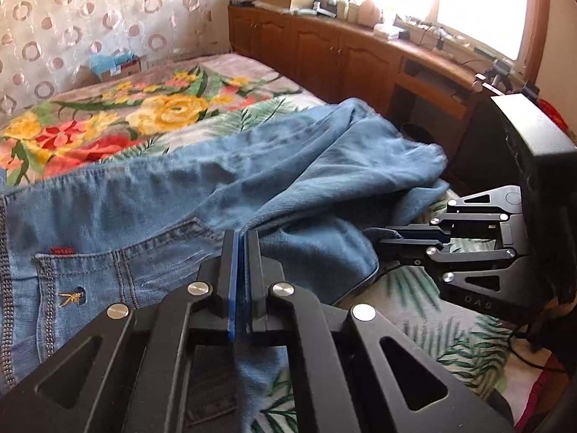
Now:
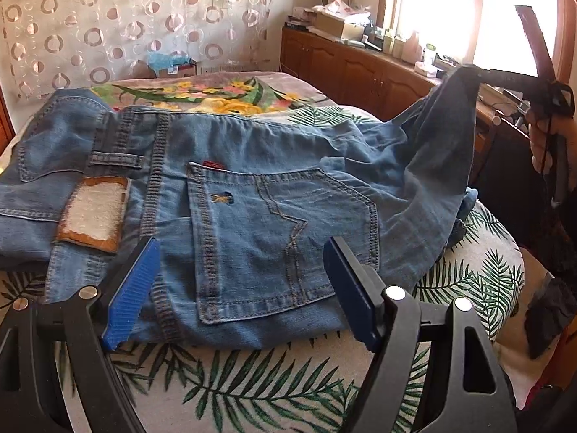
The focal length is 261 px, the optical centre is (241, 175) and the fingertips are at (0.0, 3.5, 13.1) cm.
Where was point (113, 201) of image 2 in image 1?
out of view
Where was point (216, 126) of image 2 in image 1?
[57, 197]
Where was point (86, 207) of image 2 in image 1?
out of view
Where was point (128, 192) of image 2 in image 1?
out of view
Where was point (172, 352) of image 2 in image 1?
out of view
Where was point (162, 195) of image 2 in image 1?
[16, 306]
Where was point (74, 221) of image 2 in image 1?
out of view
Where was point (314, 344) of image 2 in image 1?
out of view
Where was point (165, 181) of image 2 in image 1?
[16, 287]
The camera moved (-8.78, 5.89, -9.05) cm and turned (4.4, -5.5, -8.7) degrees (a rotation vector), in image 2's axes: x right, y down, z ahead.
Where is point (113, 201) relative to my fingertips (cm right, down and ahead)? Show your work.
In image 1: out of view, so can't triangulate
Depth by eye: about 18.7 cm
Right of the camera: about -10.1 cm
Down from the camera: about 2.1 cm
Offset = (right, down, depth) - fingertips = (-10.1, 2.1, 18.7) - (0.0, 3.5, 13.1) = (-10.1, -1.4, 5.6) cm
If I closed now, would that point be between the fingertips? no
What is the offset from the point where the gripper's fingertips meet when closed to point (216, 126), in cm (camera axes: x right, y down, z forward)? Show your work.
In image 1: (57, 197)
Lens distortion: too large to triangulate
Depth by eye: about 24.7 cm
Right of the camera = (x - centre x) * depth / focal length = (216 - 241) * 24.7 / 261 = -2.4 cm
Down from the camera = (y - centre y) * depth / focal length = (126 - 175) * 24.7 / 261 = -4.6 cm
Offset = (right, down, depth) - fingertips = (-2.4, -4.6, 24.7) - (0.0, 3.5, 13.1) = (-2.4, -8.1, 11.6) cm
If I closed now, would that point be between the fingertips? no
